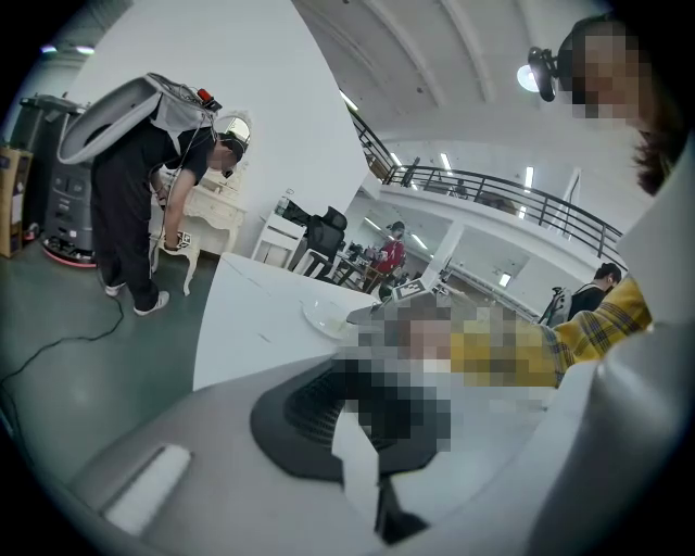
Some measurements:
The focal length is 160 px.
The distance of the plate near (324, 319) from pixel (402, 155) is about 7.38m.
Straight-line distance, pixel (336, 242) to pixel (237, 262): 1.39m.
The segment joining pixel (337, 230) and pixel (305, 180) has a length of 0.73m.
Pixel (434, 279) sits 2.73m from the camera.
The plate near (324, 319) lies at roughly 0.37m from the camera.
